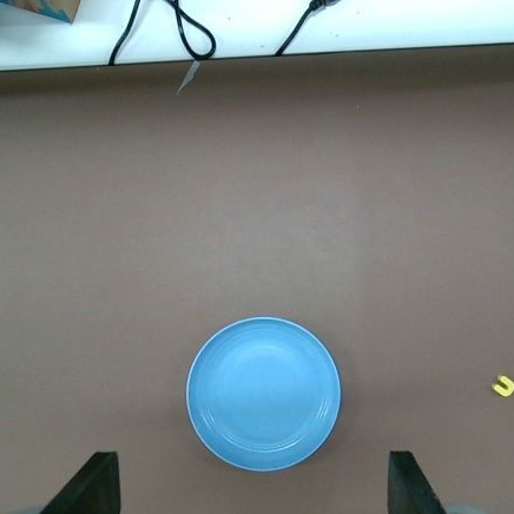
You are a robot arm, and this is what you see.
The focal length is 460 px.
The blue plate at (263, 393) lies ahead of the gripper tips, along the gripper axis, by 431 millimeters.
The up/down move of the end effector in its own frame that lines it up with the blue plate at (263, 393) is 114 millimeters down.
